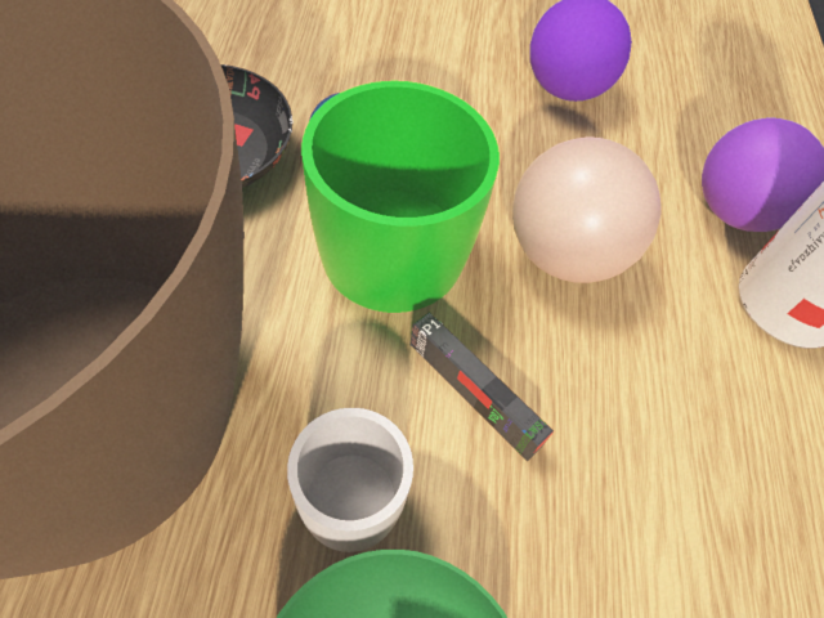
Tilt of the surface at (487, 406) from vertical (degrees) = 1°
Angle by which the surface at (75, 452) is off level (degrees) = 86°
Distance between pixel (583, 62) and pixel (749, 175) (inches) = 4.1 inches
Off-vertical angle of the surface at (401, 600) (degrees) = 49°
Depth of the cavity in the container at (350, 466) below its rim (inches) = 1.5 inches
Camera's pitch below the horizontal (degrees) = 59°
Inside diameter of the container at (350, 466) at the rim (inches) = 1.4 inches
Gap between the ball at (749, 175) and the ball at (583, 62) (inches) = 2.6 inches
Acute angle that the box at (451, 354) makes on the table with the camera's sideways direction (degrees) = 47°
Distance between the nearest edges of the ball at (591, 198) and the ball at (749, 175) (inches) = 1.7 inches
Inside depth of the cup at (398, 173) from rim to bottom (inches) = 2.5 inches
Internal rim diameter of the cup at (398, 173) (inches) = 2.8 inches
